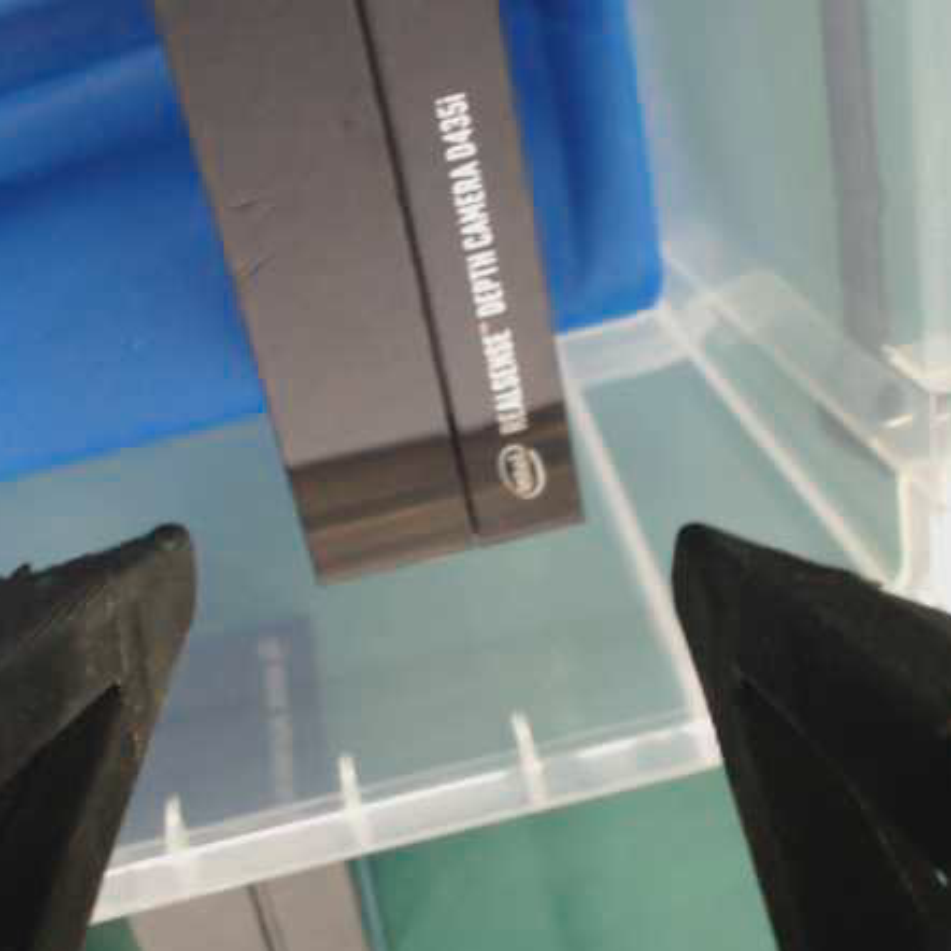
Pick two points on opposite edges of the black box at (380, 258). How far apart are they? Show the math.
Real size: about 5.1 cm
Edge pixels: (234, 293), (531, 222)
Apparent size = sqrt((531 - 234)^2 + (293 - 222)^2) = 305 px
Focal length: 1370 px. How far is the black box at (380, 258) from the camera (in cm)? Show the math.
Depth = focal length * real size / apparent size = 1370 * 5.1 / 305 = 22.9 cm
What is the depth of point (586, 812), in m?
0.45
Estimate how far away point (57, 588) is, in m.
0.14
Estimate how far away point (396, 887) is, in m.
0.45
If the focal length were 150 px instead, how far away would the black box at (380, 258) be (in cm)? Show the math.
Depth = focal length * real size / apparent size = 150 * 5.1 / 305 = 2.5 cm
